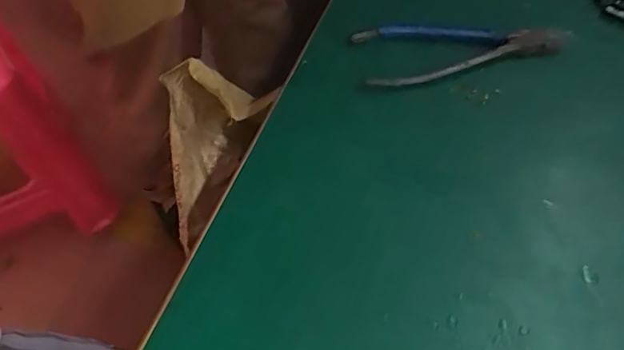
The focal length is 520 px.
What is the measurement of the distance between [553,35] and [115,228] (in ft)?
3.27

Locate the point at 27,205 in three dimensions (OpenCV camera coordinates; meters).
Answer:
(-0.535, 0.058, 0.977)

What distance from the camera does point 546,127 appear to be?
0.35 meters

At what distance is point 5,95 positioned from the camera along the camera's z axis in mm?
807

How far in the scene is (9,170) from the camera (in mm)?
897

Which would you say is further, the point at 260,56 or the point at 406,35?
the point at 260,56

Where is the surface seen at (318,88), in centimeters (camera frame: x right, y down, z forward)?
(0.4, -5.8, 35.0)

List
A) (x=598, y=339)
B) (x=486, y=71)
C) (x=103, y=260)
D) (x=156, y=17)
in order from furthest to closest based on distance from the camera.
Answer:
(x=103, y=260) > (x=156, y=17) > (x=486, y=71) > (x=598, y=339)

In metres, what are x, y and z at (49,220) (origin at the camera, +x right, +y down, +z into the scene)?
(-0.584, 0.102, 1.155)

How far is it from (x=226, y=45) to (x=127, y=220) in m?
0.49

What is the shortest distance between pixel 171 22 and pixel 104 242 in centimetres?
67.0

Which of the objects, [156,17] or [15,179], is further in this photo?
[15,179]

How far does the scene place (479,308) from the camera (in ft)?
0.84

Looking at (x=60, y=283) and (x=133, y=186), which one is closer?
(x=133, y=186)

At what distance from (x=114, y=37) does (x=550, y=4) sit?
43.3 cm

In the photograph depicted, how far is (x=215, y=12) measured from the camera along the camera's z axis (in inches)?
29.76

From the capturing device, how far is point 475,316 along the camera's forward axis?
0.26 metres

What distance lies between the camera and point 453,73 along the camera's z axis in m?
0.34

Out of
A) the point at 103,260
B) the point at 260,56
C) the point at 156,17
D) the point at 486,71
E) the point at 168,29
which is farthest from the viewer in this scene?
the point at 103,260

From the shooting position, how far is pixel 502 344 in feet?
0.81

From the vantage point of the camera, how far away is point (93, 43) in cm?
58.9

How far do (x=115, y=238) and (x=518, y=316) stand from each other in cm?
103.3

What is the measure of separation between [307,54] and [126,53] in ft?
1.39
